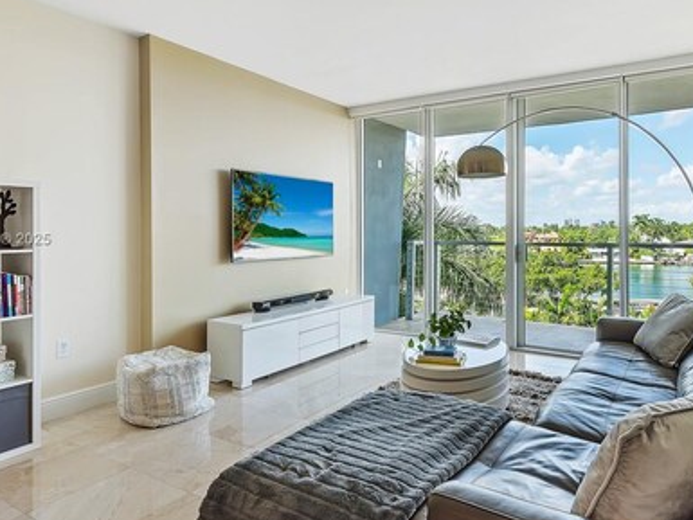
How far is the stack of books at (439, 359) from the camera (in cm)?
295.7
